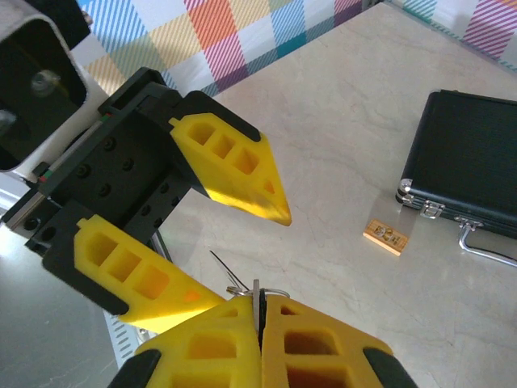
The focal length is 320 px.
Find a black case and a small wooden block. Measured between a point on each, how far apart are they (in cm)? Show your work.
Black case: pixel (460, 170), depth ~ 44.5 cm
Small wooden block: pixel (383, 234), depth ~ 47.4 cm
Gap across the image ~ 13.7 cm
Depth gap = 47.4 - 44.5 = 2.9 cm
Straight-line distance = sqrt(gap across the image**2 + depth gap**2) = sqrt(13.7**2 + 2.9**2) = 14.0 cm
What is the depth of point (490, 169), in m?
0.437
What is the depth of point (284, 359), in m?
0.060
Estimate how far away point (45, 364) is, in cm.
49.5
